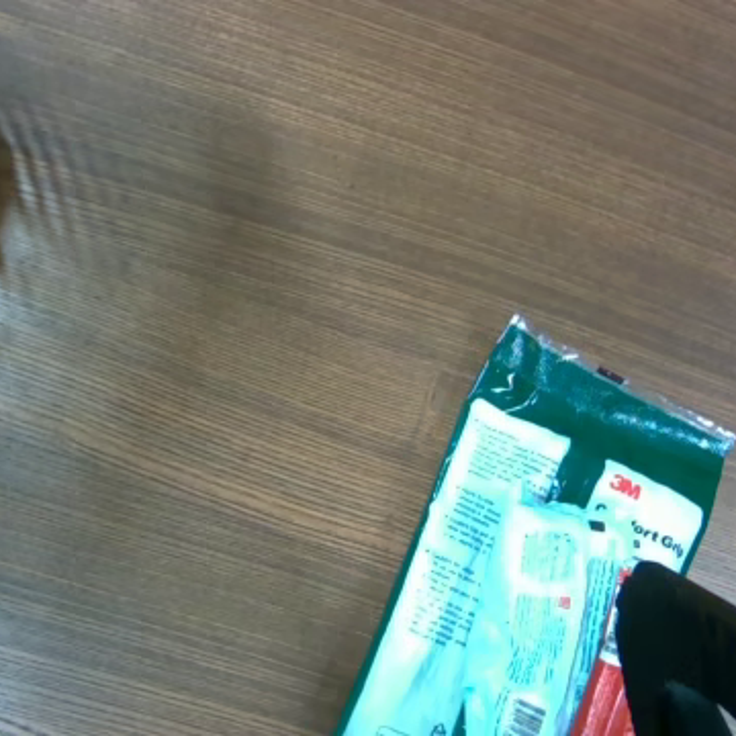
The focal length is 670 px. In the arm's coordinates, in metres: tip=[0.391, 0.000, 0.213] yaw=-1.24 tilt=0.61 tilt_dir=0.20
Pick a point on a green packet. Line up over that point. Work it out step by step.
Green packet: at (565, 442)
Spot straight below the gripper: (227, 508)
Offset right in the image ≈ 0.163 m
Offset up in the image ≈ 0.033 m
Image right, in the arm's axes = (cos(yaw), sin(yaw)) = (cos(-1.24), sin(-1.24)) = (0.325, -0.946)
Image up, in the arm's axes = (-sin(yaw), cos(yaw)) = (0.946, 0.325)
Move = offset right * image right + offset up * image up = 0.163 * (0.325, -0.946) + 0.033 * (0.946, 0.325) = (0.084, -0.143) m
New position = tip + move = (0.391, 0.000) + (0.084, -0.143) = (0.475, -0.143) m
Length of the move = sqrt(0.084^2 + (-0.143)^2) = 0.166 m
Lined up before the move (within 0.02 m)? 0.166 >= 0.02, so no
